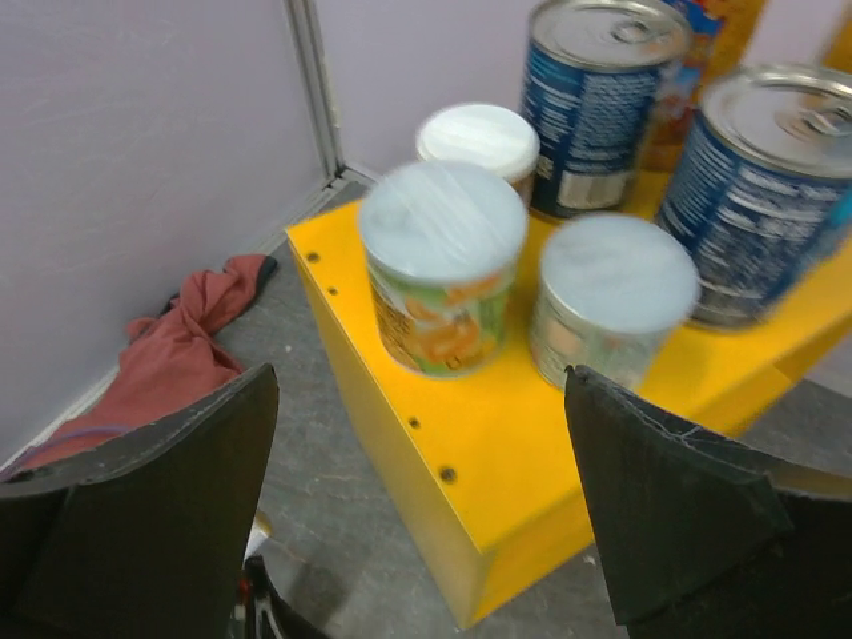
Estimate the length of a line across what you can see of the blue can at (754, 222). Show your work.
Real size ≈ 12.7 cm
Endpoints: (754, 67), (754, 322)
Size in pixels = 322 - 67 = 255 px
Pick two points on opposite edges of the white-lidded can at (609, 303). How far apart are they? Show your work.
Real size ≈ 6.2 cm
Endpoints: (540, 293), (687, 315)
Size in pixels = sqrt((687 - 540)^2 + (315 - 293)^2) = 149 px
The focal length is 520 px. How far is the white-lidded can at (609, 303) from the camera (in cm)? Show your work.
Depth = focal length * real size / size in pixels = 520 * 6.2 / 149 = 21.6 cm
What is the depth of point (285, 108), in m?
0.818
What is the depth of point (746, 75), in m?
0.245
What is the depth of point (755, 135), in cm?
22.0
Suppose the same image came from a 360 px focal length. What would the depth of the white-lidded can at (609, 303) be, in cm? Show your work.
Depth = focal length * real size / size in pixels = 360 * 6.2 / 149 = 15.0 cm
